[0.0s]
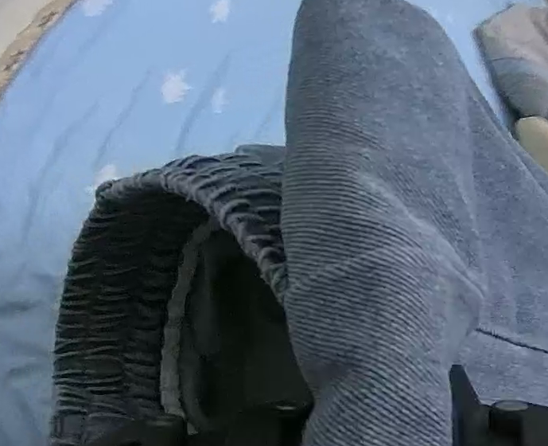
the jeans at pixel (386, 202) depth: 10.8 cm.
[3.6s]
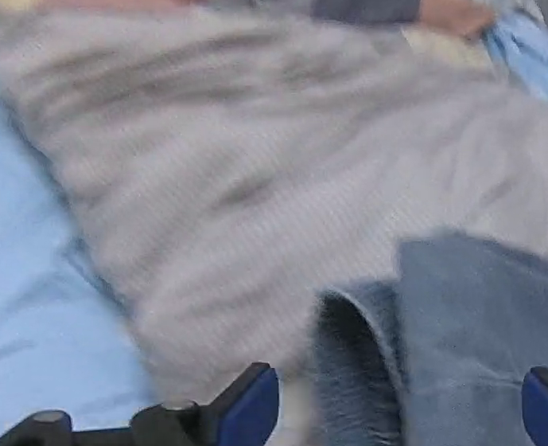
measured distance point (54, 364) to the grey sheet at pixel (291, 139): 27.2 cm.
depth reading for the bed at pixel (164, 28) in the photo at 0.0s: 57.7 cm.
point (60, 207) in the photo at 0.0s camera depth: 44.6 cm.
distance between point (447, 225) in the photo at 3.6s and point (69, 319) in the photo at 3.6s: 33.0 cm.
